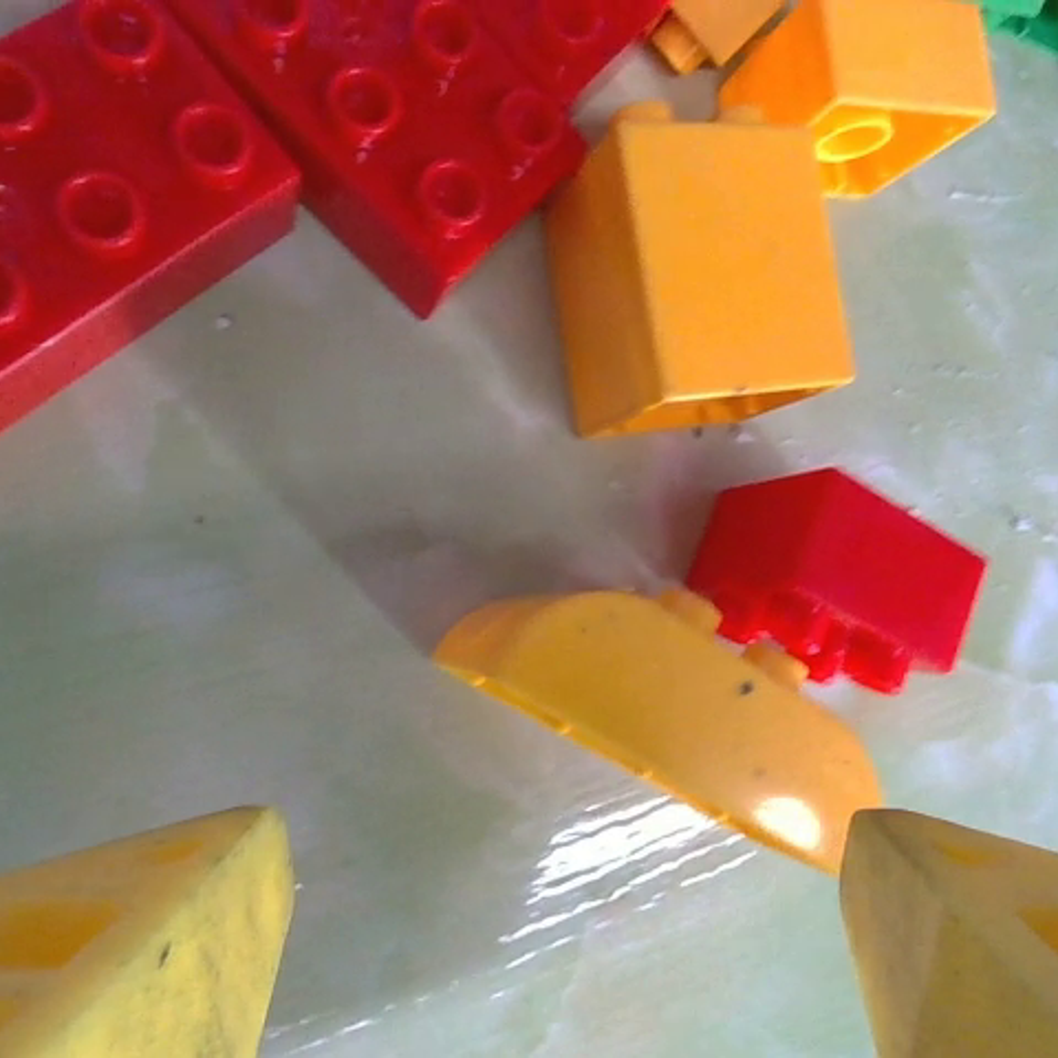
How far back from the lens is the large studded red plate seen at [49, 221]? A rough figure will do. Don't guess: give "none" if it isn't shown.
Roughly 10 cm
